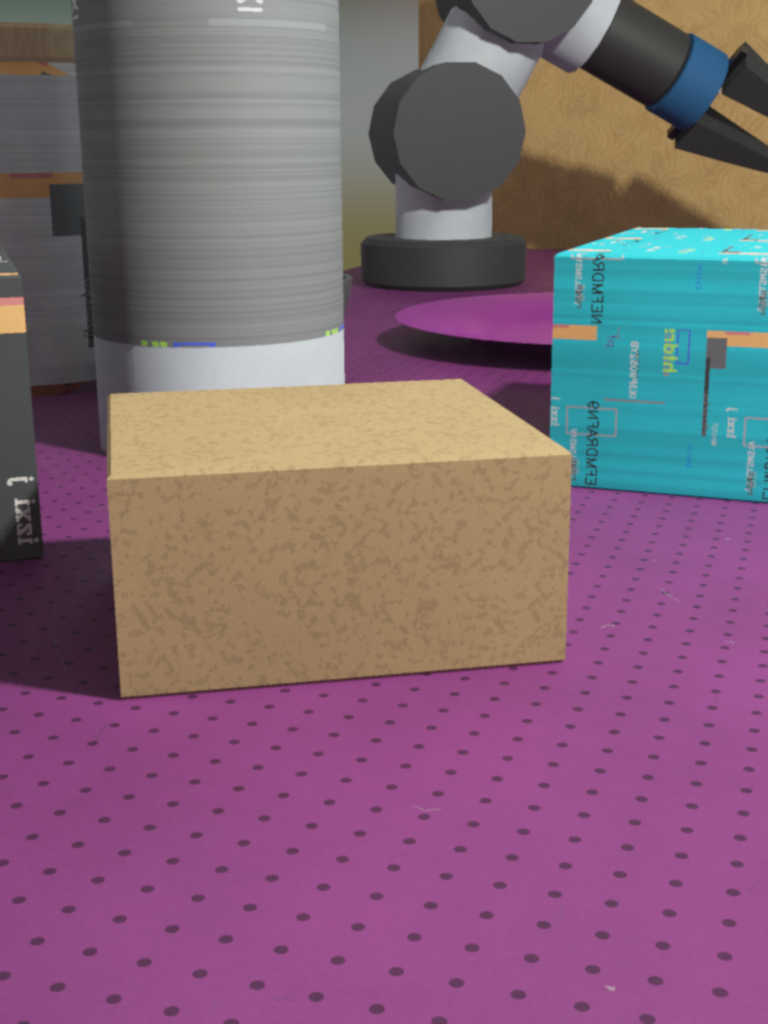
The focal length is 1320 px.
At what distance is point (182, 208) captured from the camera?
41.5 centimetres

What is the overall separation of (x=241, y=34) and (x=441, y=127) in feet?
1.750

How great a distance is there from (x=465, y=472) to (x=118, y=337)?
0.214 m

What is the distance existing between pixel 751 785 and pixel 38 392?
16.17 inches

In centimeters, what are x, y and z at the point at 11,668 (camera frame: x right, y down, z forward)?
(-7.6, 3.2, 27.2)

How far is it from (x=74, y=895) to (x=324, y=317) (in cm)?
28.5

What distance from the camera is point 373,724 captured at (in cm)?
24.4

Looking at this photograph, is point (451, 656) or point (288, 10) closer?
point (451, 656)

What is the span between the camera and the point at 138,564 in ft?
0.816

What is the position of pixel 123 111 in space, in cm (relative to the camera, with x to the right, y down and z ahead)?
(-8.1, -12.5, 41.3)

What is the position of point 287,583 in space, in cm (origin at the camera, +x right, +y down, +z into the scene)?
(-1.9, 1.4, 25.6)

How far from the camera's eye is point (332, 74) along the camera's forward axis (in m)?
0.434

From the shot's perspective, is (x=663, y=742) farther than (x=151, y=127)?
No

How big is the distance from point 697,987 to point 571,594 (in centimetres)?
15.1

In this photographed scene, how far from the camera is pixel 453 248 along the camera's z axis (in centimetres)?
93.0

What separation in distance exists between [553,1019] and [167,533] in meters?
0.121

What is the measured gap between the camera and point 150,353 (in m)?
0.431

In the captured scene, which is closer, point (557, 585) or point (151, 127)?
point (557, 585)

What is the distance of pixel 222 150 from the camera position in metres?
0.411

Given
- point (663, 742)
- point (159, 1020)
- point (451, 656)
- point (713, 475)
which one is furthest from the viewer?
point (713, 475)

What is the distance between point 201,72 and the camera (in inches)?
15.92

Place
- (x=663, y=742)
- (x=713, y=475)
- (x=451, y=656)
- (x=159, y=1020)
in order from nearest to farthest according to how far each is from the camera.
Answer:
(x=159, y=1020), (x=663, y=742), (x=451, y=656), (x=713, y=475)

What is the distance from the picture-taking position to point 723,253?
1.275ft
